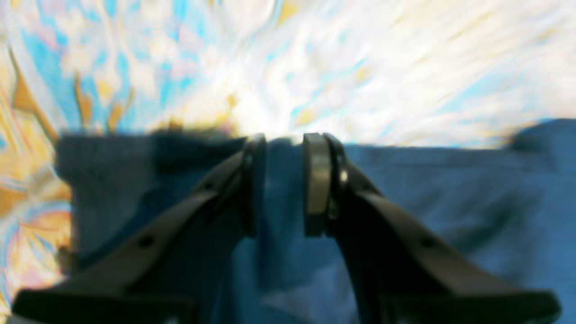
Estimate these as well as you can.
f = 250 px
Tell me the distance between the camera and the t-shirt at column 450, row 202. [mm] Tell me briefly.
Answer: It's 148 millimeters away.
What is the distance between the camera and the patterned desk at column 135, row 67 in mm? Answer in a sentence.
Answer: The camera is 129 millimeters from the patterned desk at column 135, row 67.
Depth reading at the surface at column 99, row 32 in mm? Tell me briefly.
Answer: Around 126 millimeters.
the depth at the surface at column 48, row 167 in mm? Tell me briefly.
Answer: Maybe 124 millimeters.
how far away is the surface at column 352, row 99 from the camera in this shot
[mm] Tell me briefly.
Answer: The depth is 146 millimeters.
